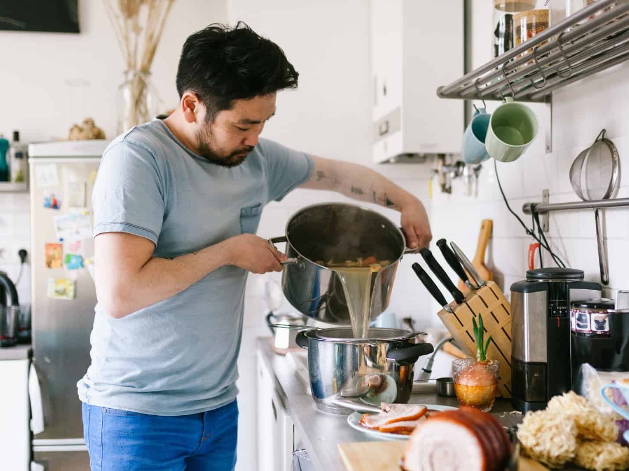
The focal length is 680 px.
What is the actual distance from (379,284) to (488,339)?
31cm

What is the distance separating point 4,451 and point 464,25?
2.46 meters

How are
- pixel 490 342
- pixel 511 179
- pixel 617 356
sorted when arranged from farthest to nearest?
pixel 511 179 > pixel 490 342 > pixel 617 356

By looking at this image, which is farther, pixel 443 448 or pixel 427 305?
pixel 427 305

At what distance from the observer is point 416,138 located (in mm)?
2414

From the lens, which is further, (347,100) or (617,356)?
(347,100)

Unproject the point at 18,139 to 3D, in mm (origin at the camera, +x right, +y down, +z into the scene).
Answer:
(-1380, -450, 3219)

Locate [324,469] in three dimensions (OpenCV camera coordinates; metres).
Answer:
(0.02, 0.41, 1.18)

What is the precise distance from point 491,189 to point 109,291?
136cm

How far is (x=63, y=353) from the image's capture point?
9.31 feet

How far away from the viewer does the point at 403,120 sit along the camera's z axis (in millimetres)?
2406

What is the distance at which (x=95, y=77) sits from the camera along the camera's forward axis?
3.33 metres

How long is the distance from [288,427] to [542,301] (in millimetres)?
733

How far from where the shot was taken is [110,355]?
1.51 m

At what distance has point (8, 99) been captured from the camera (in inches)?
130

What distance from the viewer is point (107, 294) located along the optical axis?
1359 millimetres

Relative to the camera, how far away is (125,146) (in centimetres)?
142

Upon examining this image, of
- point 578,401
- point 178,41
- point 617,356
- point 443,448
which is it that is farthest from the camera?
point 178,41

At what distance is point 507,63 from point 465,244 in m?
1.05

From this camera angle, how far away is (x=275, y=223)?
9.57ft

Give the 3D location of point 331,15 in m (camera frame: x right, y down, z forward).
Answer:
(0.07, -0.96, 2.95)

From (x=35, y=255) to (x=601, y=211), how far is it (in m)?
2.23

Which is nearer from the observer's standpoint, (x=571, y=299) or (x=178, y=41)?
(x=571, y=299)
